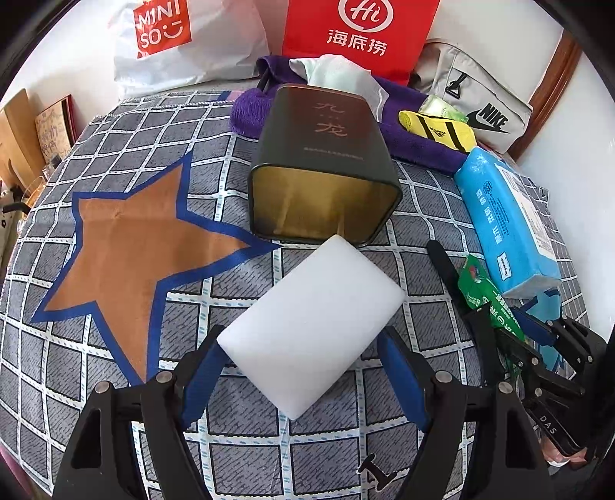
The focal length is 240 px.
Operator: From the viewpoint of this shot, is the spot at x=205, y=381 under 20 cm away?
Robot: yes
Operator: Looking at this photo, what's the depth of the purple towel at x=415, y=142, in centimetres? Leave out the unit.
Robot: 19.6
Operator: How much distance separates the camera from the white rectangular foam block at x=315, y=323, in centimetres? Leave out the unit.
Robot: 9.8
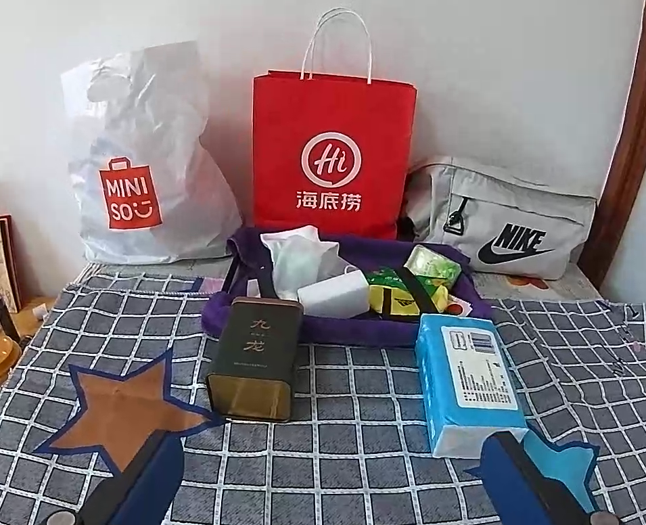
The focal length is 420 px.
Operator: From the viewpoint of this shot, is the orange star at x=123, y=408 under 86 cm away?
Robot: yes
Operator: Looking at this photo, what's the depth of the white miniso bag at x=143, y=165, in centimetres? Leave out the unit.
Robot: 49.1
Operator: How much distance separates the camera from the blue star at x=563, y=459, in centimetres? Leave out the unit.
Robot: 34.2
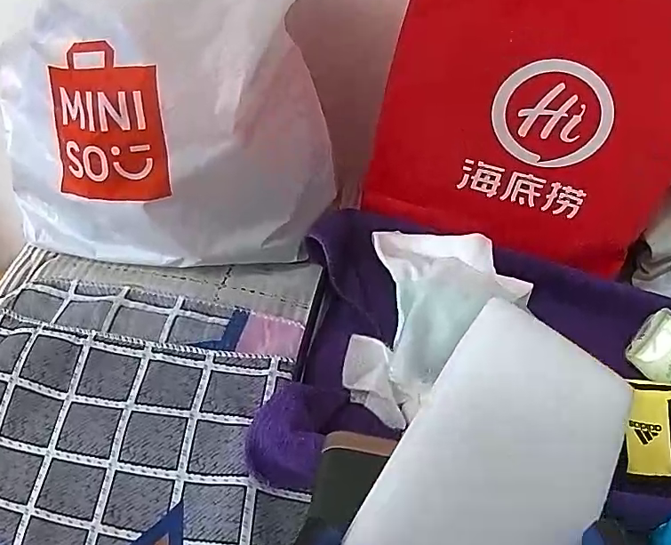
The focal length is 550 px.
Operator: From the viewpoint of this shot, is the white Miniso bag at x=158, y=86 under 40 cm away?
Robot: yes
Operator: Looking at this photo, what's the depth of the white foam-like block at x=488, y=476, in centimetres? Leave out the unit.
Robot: 10.0
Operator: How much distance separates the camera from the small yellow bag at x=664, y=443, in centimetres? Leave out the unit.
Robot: 30.5
